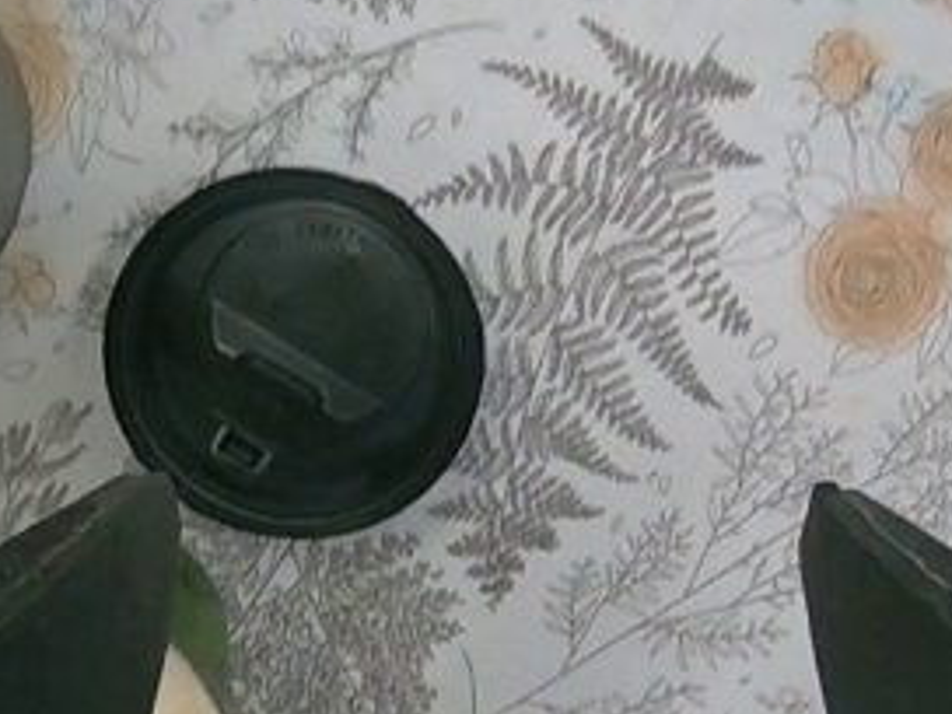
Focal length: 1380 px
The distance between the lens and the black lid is 35.1 cm.
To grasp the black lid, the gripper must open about 9.3 cm.
